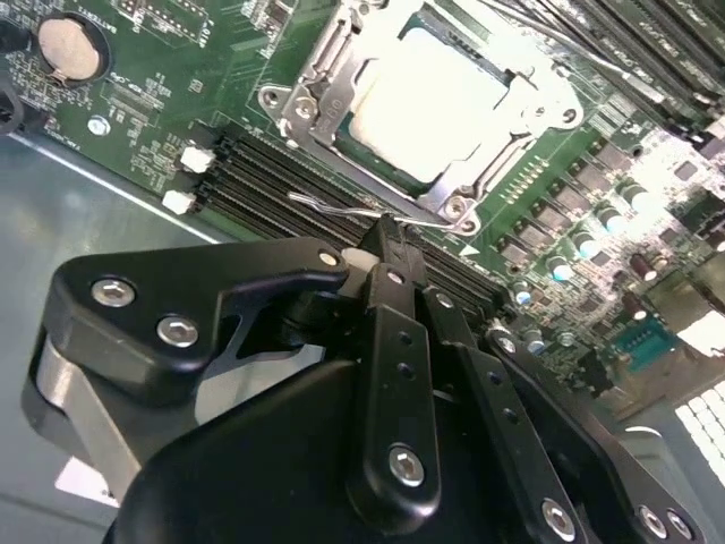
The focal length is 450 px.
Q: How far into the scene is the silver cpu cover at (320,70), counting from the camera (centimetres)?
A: 15.4cm.
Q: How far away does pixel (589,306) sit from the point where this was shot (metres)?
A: 0.212m.
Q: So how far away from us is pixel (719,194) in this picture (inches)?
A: 7.0in.
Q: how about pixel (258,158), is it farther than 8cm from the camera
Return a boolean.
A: True
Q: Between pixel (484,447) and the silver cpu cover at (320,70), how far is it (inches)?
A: 5.1in.
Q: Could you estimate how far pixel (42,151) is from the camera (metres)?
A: 0.173m.
